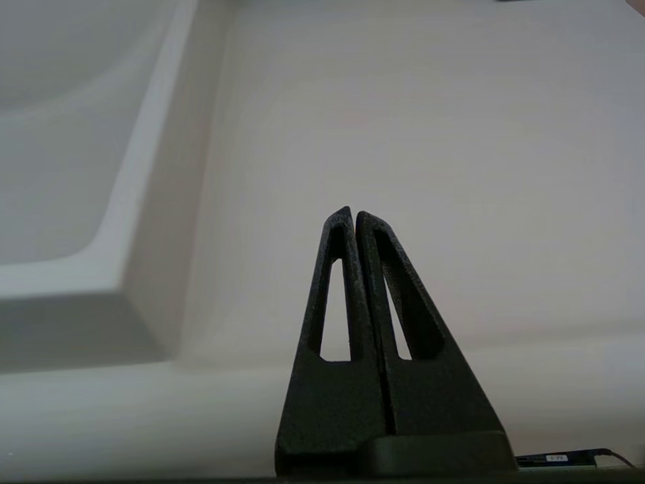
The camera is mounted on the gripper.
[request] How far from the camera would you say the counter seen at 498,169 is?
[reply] 10.8 inches
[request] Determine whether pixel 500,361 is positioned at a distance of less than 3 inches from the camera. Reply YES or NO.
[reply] NO
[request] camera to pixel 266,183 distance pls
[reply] 10.8 inches
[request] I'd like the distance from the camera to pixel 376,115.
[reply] 12.3 inches
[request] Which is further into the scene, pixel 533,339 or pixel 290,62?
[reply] Pixel 290,62
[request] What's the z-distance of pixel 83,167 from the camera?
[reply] 13.2 inches
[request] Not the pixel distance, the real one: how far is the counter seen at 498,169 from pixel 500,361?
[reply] 5.3 inches
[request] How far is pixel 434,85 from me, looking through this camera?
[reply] 13.0 inches
